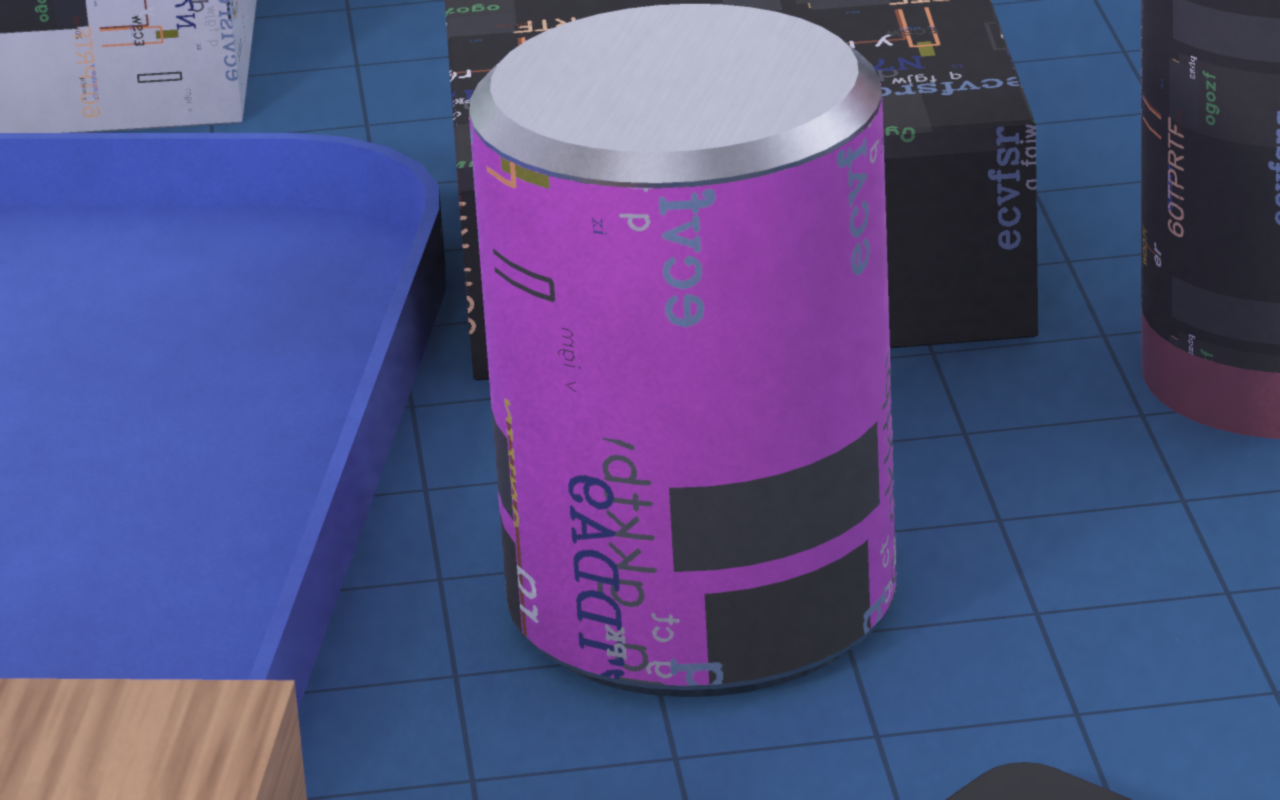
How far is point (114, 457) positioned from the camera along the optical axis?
89.6cm

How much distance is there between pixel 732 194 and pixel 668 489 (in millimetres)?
59

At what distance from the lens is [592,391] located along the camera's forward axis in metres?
0.778

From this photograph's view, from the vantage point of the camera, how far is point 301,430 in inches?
35.53

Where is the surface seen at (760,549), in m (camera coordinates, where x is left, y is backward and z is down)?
(-0.022, -0.791, 0.027)

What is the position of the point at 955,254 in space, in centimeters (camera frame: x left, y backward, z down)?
(-6.6, -91.8, -3.0)

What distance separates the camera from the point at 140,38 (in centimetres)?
103.8

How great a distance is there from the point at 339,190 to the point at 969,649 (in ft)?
0.782

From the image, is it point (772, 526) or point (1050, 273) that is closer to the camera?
point (772, 526)

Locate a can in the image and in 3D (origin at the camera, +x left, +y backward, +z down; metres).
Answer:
(688, 345), at (-0.008, -0.769, -0.010)

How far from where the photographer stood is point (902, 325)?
92.5 centimetres

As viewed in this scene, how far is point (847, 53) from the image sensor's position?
790 mm

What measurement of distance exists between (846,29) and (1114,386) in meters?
0.104

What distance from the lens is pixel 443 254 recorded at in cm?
96.5

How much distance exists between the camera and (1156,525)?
85.5cm

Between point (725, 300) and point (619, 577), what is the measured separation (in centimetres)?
6.0

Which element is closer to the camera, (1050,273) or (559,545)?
(559,545)

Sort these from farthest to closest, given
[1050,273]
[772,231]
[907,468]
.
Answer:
[1050,273] → [907,468] → [772,231]
